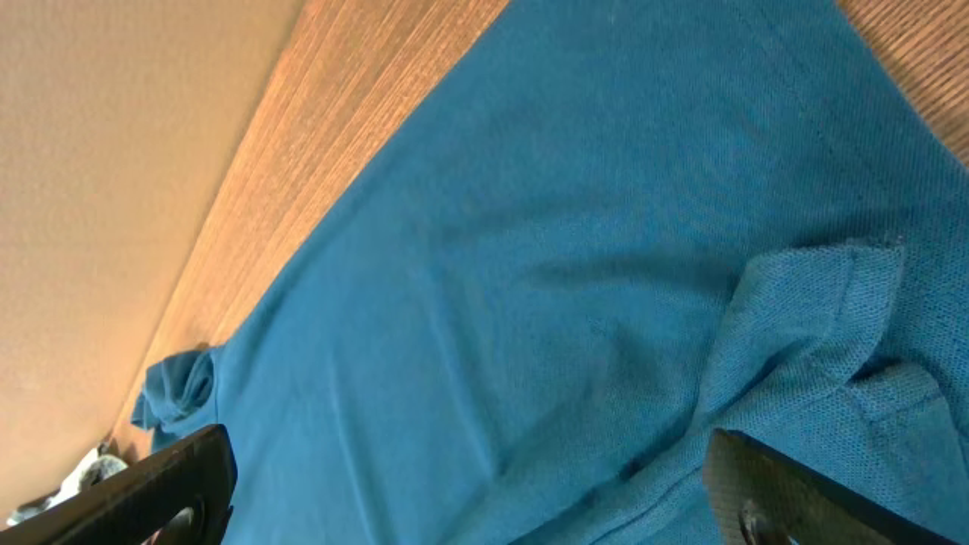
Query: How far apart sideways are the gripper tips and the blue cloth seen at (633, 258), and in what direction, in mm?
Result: About 63 millimetres to the right, I think.
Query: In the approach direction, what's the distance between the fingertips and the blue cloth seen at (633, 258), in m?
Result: It's 0.115 metres.
